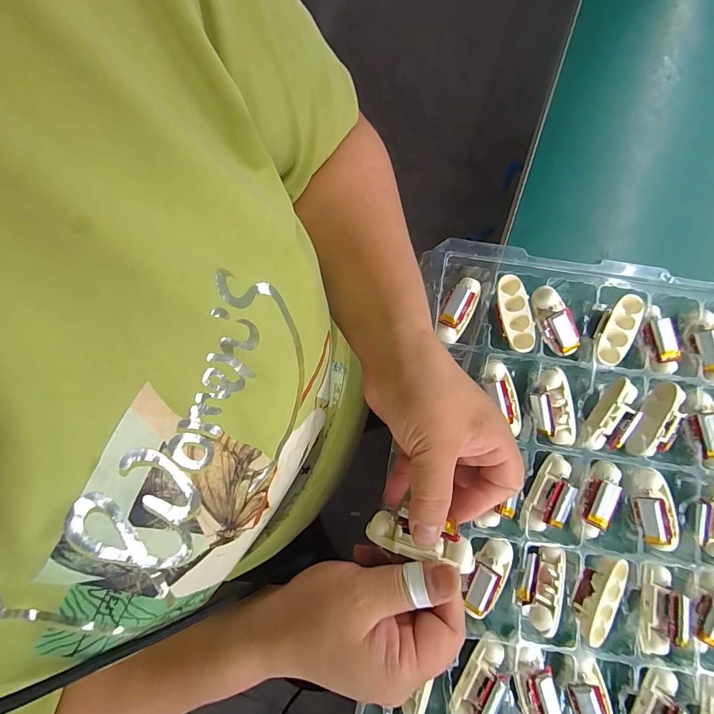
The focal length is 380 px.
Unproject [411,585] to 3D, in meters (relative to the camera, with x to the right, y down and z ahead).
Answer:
(0.031, 0.128, 0.209)

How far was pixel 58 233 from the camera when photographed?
0.118 metres

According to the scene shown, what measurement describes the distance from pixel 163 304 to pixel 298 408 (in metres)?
0.099

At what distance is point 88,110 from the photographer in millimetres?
118

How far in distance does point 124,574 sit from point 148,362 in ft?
0.329

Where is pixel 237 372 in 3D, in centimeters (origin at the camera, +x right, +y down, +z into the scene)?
(-5.9, 0.8, 18.6)

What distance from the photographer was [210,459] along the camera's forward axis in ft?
0.643

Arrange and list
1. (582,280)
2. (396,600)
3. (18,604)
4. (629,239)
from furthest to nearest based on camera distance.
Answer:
1. (629,239)
2. (582,280)
3. (396,600)
4. (18,604)

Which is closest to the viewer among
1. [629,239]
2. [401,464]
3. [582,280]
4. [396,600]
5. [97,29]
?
[97,29]

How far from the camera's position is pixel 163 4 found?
0.123 meters

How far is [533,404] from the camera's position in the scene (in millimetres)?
309

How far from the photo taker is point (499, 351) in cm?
30.8

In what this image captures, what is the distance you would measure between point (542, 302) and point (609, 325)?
6.4 centimetres

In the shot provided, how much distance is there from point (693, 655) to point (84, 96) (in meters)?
0.484

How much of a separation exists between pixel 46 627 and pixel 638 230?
19.56 inches

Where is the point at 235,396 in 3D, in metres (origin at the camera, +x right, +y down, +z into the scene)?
(-0.062, 0.020, 0.193)

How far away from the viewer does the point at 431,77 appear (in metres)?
1.096

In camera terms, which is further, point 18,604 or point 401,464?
point 401,464

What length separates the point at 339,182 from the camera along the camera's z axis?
25.9 centimetres

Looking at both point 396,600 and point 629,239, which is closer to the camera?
point 396,600

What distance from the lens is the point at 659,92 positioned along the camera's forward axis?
36.6cm

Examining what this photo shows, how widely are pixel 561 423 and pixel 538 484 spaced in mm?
53

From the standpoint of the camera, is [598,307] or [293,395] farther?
[598,307]
